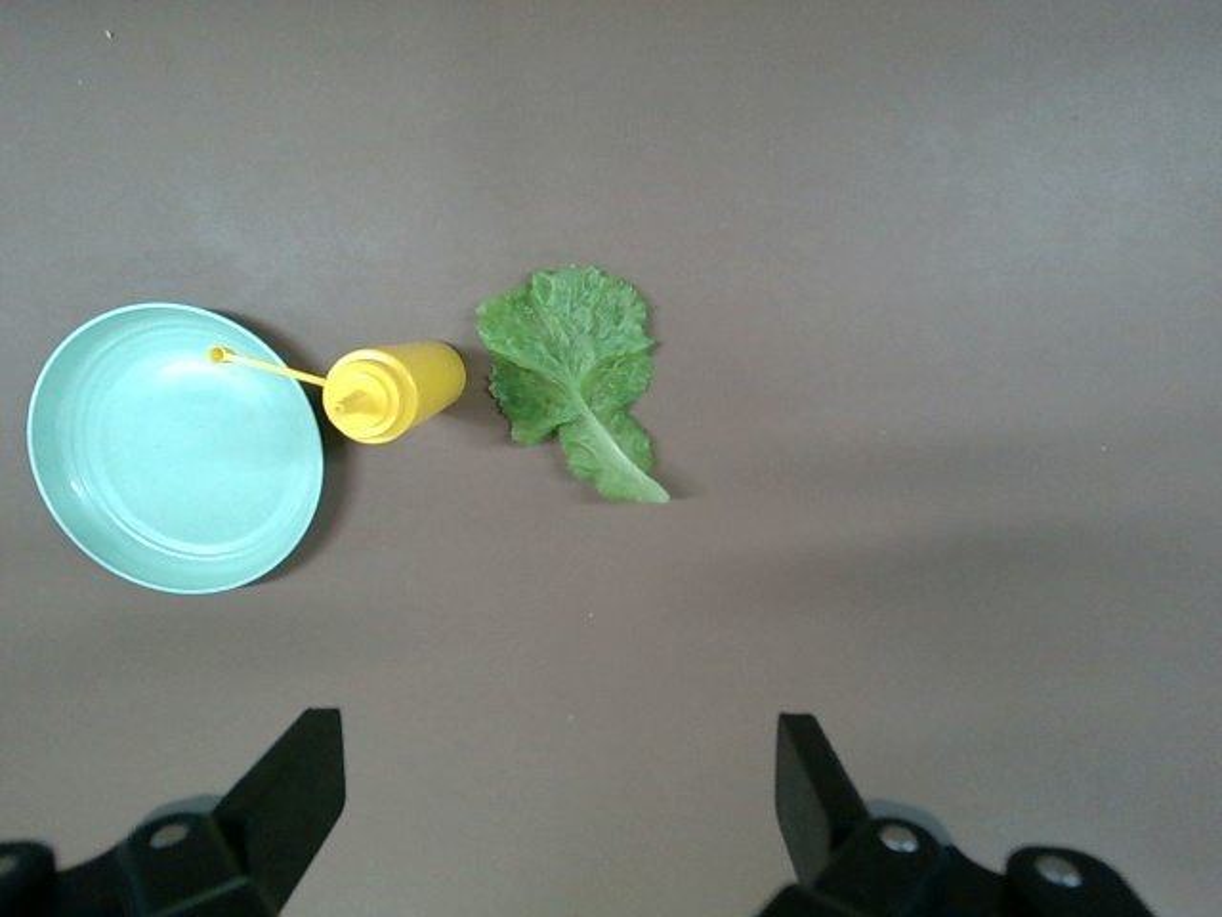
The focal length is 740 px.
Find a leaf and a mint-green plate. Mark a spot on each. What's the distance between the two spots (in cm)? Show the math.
Leaf: pixel (566, 339), depth ≈ 49.0 cm
Mint-green plate: pixel (176, 459), depth ≈ 51.4 cm
Offset in the image plane ≈ 28.6 cm
Depth offset = 51.4 − 49.0 = 2.4 cm
Straight-line distance = √(offset in the image plane² + depth offset²) = √(28.6² + 2.4²) = 28.7 cm
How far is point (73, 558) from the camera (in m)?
0.535
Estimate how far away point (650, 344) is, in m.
0.494
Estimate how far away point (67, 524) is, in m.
0.501
